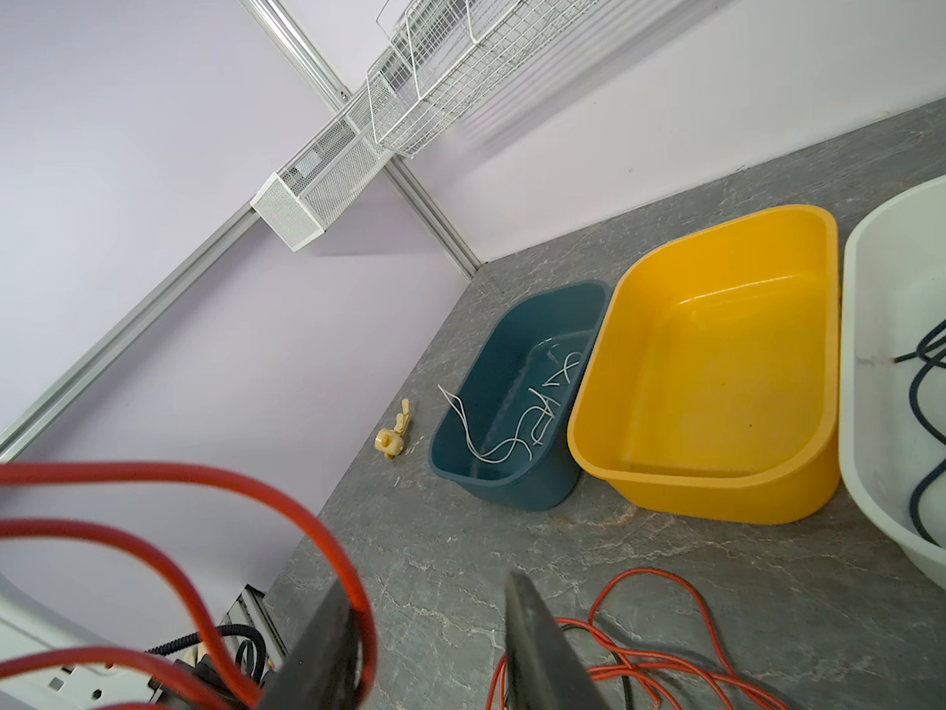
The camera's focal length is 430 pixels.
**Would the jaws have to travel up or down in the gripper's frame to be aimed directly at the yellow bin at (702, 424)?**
In the end effector's frame, pointing straight at the yellow bin at (702, 424) requires the gripper to move down.

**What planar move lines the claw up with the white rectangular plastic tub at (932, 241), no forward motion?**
Move 33.1 cm right and 2.2 cm up to align with the white rectangular plastic tub.

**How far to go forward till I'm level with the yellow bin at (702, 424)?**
21.7 cm more.

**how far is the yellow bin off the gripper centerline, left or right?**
21.9 cm right or so.

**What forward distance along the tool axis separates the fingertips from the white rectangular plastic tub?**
Approximately 21.6 cm.

